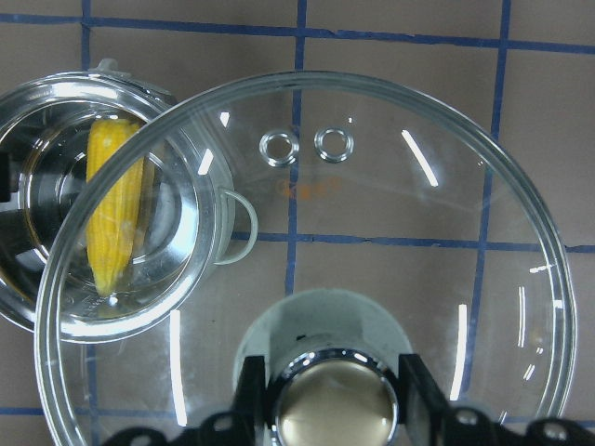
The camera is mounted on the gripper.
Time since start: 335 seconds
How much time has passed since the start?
335 seconds have passed since the start.
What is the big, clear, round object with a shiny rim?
A glass lid
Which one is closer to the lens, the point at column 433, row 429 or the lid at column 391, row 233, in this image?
point at column 433, row 429
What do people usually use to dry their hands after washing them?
A towel
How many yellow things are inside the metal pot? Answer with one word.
One
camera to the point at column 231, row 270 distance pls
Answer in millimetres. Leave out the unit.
526
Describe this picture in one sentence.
A gripper is at the knob of a clear glass lid above a tiled surface, with a metal pot holding a yellow corn cob on the left.
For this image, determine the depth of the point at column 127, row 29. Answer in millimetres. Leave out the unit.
484
